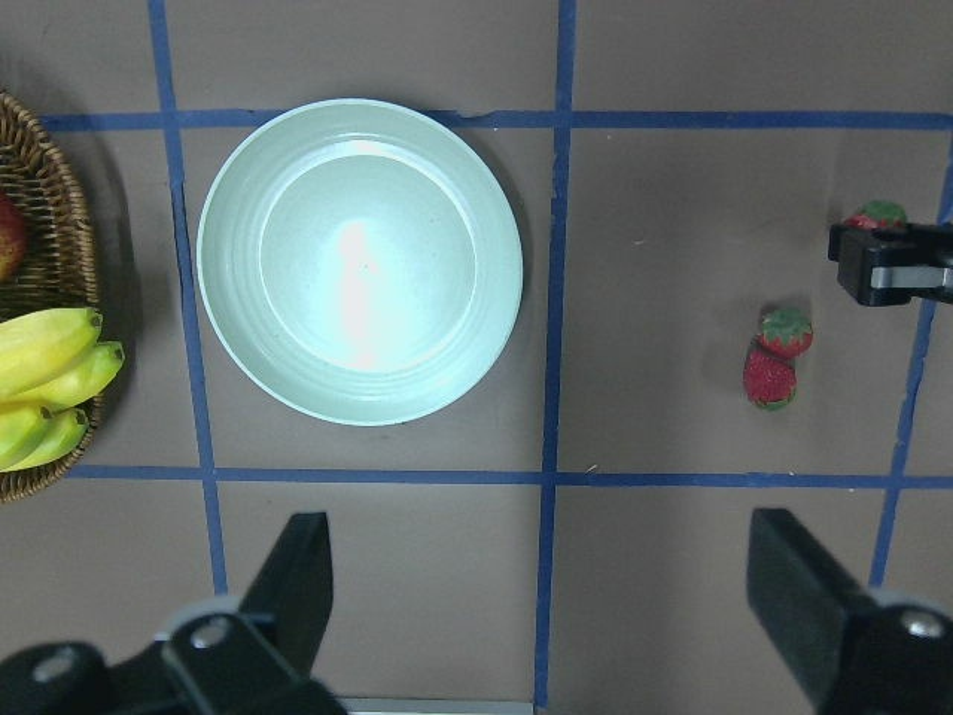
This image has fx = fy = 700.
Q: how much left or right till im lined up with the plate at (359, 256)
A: left: 99 millimeters
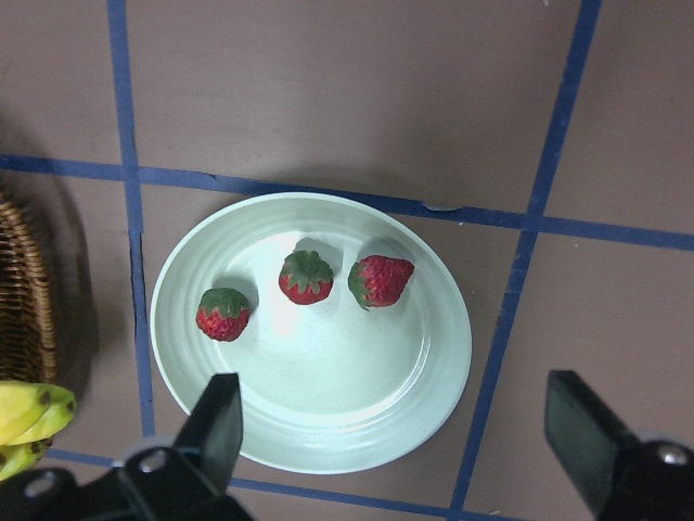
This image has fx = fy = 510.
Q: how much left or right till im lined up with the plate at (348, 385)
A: left: 20 millimeters
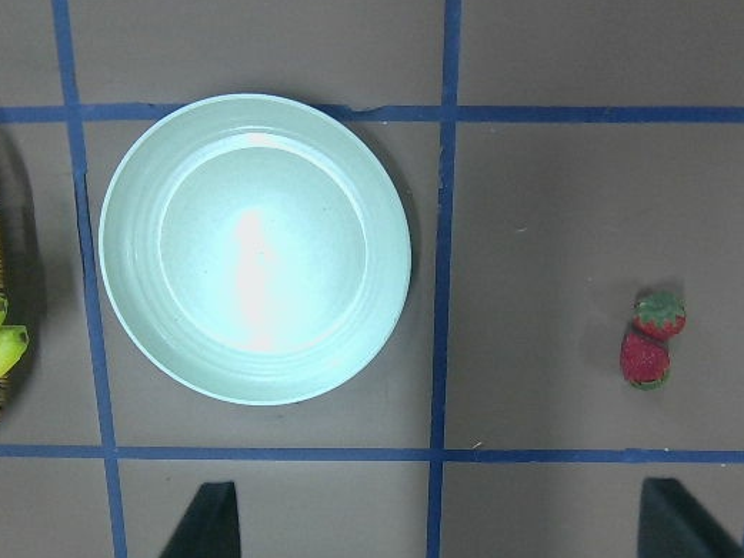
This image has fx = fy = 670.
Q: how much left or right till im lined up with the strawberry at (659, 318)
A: right: 156 millimeters
